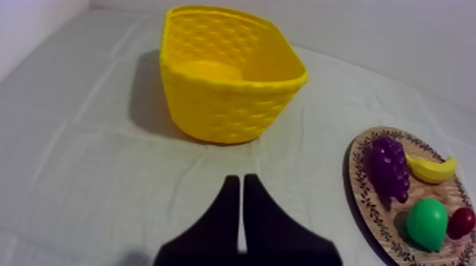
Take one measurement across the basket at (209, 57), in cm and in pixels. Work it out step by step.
Physical span ≈ 17.1 cm
Opposite edges: (161, 67), (300, 86)
Span in the image = √((300 - 161)² + (86 - 67)²) = 140 px
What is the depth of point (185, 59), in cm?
46.8
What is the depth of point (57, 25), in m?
0.504
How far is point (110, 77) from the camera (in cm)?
43.1
